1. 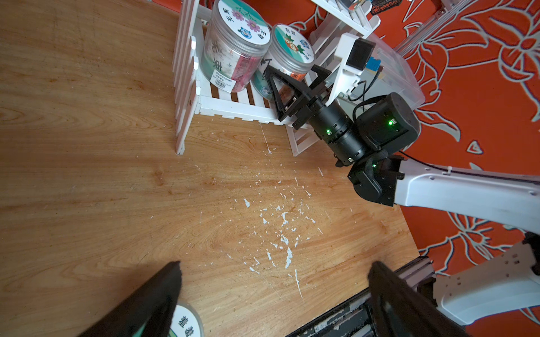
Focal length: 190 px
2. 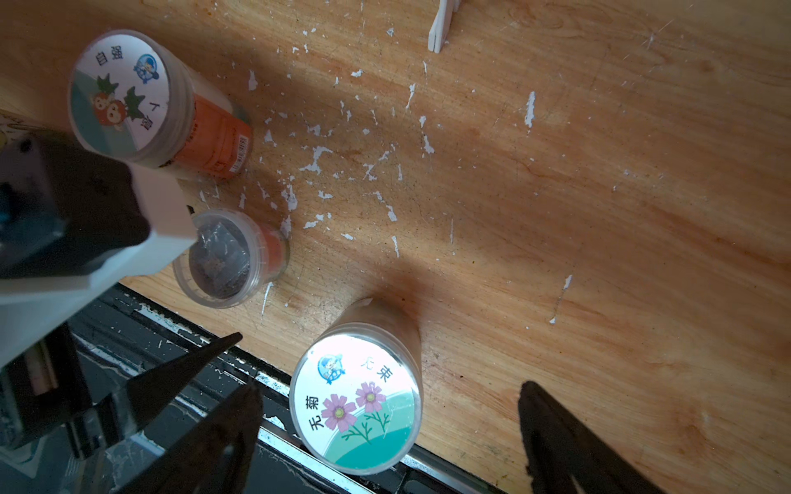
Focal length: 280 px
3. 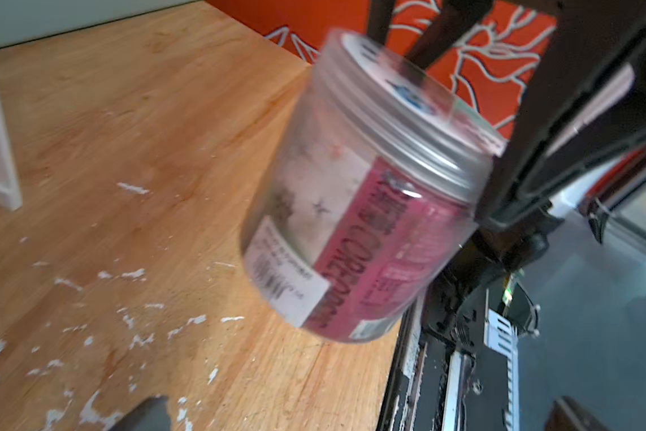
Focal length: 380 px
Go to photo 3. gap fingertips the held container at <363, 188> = 6.0 centimetres
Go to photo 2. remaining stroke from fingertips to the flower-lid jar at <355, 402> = 4.7 centimetres
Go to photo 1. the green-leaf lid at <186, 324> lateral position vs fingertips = left: 9.4 centimetres
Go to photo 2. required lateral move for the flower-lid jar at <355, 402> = left
